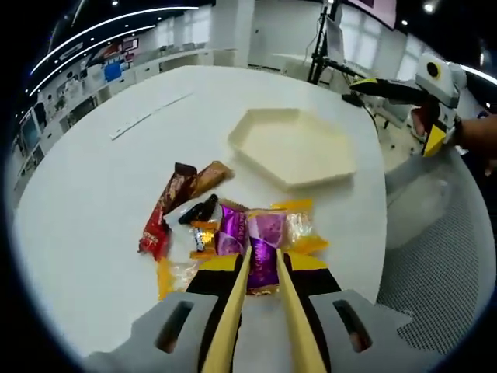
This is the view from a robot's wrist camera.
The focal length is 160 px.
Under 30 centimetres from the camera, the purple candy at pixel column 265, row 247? Yes.
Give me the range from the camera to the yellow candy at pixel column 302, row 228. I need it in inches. About 6.6 inches from the camera.
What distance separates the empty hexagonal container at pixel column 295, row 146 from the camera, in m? It's about 0.281 metres away.
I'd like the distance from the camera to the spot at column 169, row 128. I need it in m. Somewhere near 0.299 metres.
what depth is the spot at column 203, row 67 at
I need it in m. Maybe 0.750 metres.
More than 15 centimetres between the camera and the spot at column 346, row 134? Yes.
